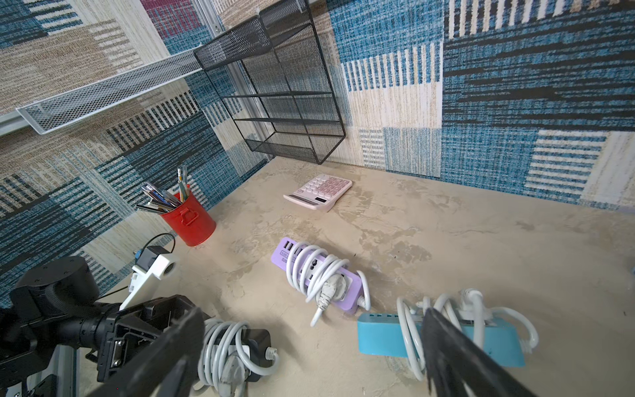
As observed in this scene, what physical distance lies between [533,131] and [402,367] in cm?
39.0

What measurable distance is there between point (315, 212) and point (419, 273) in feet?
0.874

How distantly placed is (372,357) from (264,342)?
149 millimetres

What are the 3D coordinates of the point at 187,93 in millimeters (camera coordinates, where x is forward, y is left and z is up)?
(692, 394, 299)

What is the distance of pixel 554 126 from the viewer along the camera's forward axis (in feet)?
1.111

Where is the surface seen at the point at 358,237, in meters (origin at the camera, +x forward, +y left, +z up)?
(0.450, -0.089, -0.077)

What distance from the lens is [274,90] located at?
2.318 feet

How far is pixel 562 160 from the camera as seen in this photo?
13.98 inches

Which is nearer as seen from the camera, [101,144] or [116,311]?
[116,311]

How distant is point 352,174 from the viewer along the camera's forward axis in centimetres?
61.9

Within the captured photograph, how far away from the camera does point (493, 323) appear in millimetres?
234

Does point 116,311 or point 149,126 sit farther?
point 149,126

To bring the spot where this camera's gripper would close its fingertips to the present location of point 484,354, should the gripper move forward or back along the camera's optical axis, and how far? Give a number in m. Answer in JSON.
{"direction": "back", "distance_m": 0.025}

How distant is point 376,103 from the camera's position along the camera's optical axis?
51.2 centimetres

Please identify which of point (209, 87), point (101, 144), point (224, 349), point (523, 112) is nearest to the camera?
point (224, 349)

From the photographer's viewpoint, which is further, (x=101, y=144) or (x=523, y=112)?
(x=101, y=144)

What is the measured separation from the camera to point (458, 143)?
44.3 cm

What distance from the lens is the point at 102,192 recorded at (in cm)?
60.1

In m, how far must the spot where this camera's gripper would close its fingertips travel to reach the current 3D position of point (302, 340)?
0.288

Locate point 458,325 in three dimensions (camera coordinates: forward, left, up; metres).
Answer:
(0.229, -0.148, -0.123)

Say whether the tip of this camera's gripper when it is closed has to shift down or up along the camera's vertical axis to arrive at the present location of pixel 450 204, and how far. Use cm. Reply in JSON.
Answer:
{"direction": "up", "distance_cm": 3.6}

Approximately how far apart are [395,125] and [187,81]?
2.059 ft

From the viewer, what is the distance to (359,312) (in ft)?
1.117

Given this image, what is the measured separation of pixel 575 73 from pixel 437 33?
7.48 inches

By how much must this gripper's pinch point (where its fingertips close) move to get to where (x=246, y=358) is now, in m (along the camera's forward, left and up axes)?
(0.194, 0.088, -0.146)

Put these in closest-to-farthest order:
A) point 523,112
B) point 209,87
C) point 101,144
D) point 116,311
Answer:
1. point 116,311
2. point 523,112
3. point 101,144
4. point 209,87

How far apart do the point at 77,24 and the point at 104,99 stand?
158 millimetres
